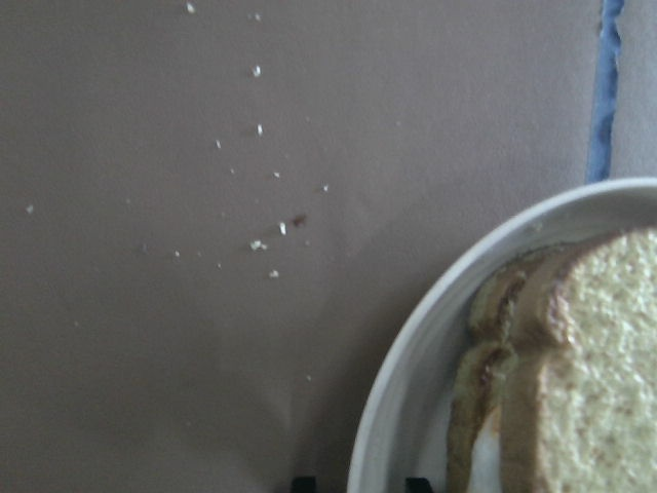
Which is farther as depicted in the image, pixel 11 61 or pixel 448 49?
pixel 448 49

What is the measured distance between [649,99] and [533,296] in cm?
11.2

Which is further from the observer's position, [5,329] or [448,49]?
[448,49]

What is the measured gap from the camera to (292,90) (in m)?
0.157

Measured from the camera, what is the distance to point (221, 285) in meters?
0.153

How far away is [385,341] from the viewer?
163mm

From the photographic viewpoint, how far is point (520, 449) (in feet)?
0.386

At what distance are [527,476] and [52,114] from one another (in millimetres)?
165

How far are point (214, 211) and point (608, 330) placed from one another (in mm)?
117

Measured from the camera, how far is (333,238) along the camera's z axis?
159 millimetres

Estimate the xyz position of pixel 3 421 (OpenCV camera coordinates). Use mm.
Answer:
(-97, 51, 141)

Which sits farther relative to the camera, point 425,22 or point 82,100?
point 425,22

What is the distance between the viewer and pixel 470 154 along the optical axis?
168 millimetres

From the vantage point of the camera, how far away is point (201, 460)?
152 mm

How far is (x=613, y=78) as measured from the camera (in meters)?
0.179

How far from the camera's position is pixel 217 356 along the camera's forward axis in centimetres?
15.3

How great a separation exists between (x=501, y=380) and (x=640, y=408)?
0.033m

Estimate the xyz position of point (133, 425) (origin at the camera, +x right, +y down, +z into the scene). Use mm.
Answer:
(-61, 55, 148)

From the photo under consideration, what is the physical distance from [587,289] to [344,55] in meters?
0.104

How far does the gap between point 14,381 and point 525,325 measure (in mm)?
148

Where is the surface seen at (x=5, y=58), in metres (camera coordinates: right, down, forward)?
(-0.096, -0.057, 0.141)
